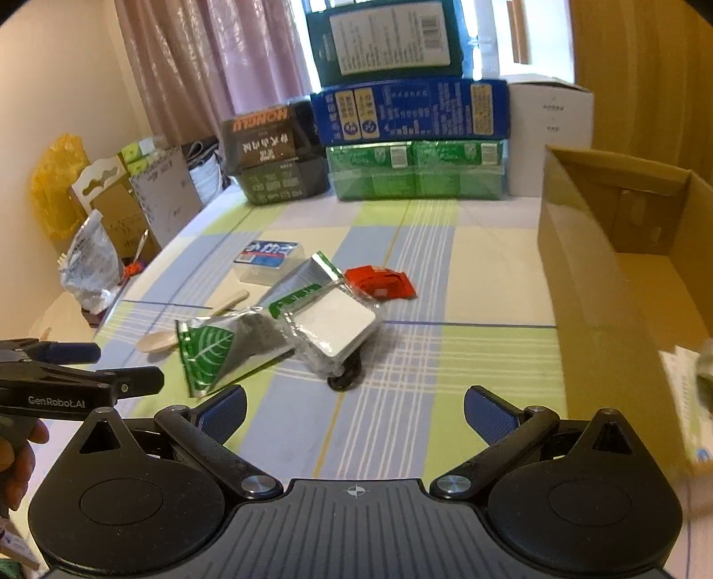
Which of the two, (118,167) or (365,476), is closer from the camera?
(365,476)

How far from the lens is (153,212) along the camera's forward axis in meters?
1.011

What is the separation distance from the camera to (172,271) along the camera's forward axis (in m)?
0.468

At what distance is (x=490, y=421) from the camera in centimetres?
10.4

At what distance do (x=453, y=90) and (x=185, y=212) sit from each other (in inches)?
47.70

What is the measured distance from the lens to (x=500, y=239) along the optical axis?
14.83 inches

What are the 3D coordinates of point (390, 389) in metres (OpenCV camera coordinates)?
(0.027, 0.066, 0.262)

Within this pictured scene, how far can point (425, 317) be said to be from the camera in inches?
12.25

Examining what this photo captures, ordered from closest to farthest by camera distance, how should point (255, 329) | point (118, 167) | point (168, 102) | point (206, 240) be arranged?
point (255, 329) < point (206, 240) < point (118, 167) < point (168, 102)

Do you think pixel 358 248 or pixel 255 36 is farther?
pixel 255 36

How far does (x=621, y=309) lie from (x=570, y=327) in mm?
102

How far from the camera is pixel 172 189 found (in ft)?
3.686

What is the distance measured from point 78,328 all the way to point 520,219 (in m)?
1.347

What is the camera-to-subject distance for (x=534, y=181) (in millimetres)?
420

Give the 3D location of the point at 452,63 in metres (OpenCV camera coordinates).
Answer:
(0.122, -0.312, 0.328)

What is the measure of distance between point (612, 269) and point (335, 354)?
20.1 cm

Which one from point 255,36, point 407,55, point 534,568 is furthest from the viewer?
point 255,36

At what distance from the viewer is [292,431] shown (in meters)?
0.247

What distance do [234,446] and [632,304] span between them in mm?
284

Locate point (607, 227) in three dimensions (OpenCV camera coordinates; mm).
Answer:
(294, -94, 302)

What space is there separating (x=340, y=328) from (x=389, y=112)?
319 mm

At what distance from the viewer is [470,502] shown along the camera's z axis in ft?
0.174
